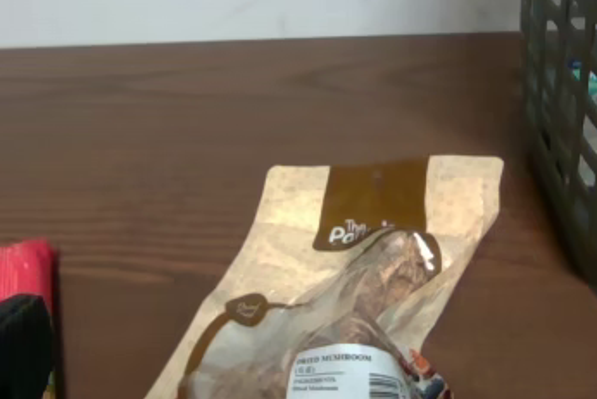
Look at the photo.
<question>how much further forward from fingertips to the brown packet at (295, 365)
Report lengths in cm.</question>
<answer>9 centimeters</answer>
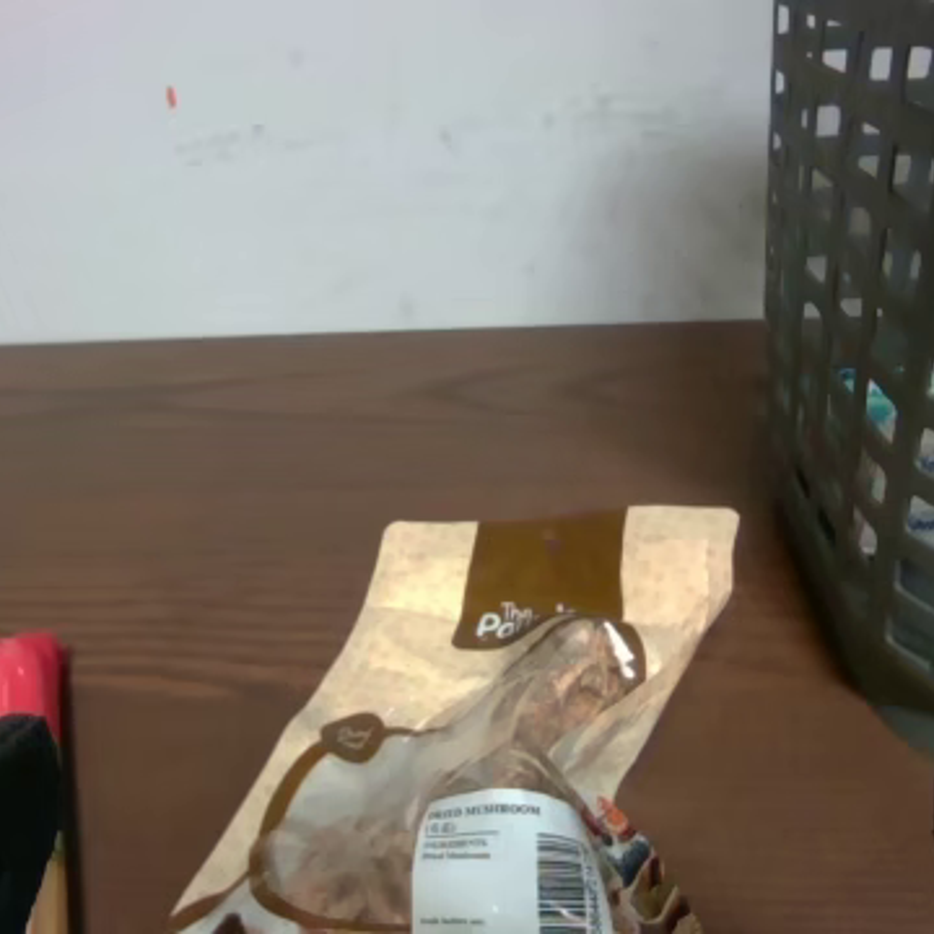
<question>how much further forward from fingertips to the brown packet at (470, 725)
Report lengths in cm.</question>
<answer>14 centimeters</answer>
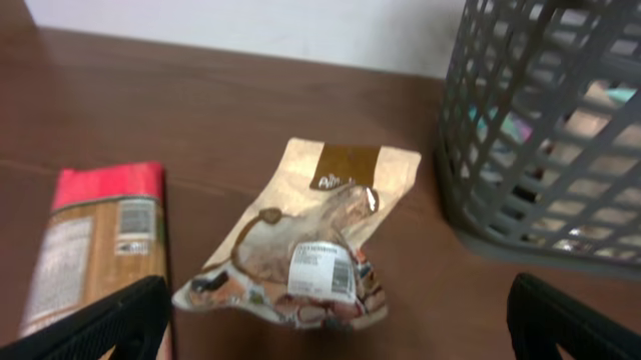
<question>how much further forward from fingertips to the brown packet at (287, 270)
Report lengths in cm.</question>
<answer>12 centimeters</answer>
